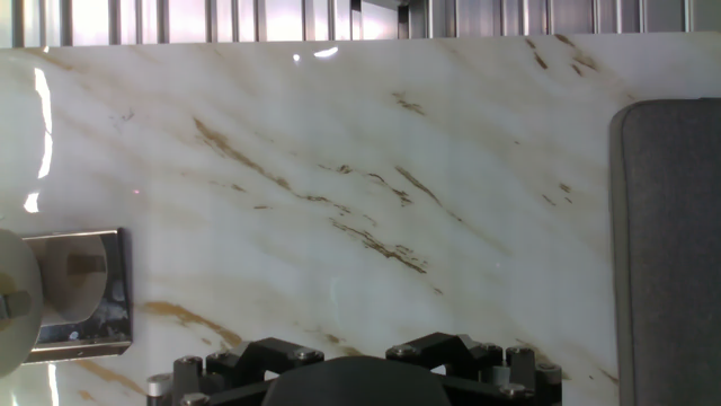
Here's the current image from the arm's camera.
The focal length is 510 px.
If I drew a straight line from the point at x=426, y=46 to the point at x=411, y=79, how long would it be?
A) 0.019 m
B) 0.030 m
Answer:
B) 0.030 m
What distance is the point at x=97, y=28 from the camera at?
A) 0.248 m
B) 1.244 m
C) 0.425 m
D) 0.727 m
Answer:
C) 0.425 m
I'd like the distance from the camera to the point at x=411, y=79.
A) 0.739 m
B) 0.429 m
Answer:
B) 0.429 m
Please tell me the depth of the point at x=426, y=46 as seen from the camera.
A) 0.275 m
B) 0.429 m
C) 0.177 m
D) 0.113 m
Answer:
B) 0.429 m
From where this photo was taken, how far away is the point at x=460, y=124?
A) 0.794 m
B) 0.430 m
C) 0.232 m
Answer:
B) 0.430 m
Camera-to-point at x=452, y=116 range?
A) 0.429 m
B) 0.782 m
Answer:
A) 0.429 m
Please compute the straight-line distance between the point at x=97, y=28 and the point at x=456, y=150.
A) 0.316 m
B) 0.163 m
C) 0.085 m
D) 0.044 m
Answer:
A) 0.316 m
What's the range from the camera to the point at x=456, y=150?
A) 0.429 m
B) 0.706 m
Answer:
A) 0.429 m
